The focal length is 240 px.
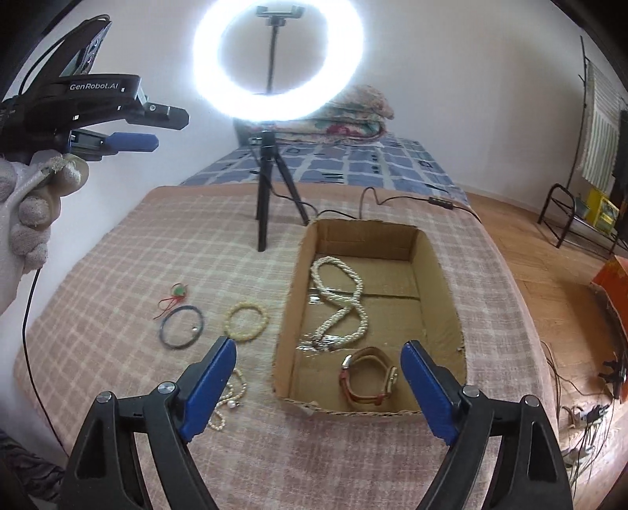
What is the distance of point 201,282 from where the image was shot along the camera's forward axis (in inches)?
13.65

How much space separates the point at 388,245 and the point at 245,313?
0.756 feet

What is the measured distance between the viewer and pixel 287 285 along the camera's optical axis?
1.123 feet

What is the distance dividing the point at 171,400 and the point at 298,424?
177 mm

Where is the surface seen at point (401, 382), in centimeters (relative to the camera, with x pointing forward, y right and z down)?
(22.0, 8.8, 11.2)

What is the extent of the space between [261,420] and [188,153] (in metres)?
0.95

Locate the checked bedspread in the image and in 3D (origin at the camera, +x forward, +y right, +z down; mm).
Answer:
(353, 463), at (171, 35, 176)

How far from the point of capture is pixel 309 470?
6.56 inches

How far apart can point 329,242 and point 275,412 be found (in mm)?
251

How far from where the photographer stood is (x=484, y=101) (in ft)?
3.27

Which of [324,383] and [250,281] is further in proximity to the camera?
[250,281]

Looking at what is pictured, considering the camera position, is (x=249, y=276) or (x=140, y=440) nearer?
(x=140, y=440)

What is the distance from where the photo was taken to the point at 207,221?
488 mm

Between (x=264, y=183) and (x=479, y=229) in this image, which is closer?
(x=264, y=183)

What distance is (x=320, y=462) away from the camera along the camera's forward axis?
0.564ft

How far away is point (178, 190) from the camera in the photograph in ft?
2.10

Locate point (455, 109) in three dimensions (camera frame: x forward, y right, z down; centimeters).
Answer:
(112.3, 92.6, -108.6)

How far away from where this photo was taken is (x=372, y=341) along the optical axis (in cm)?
26.6
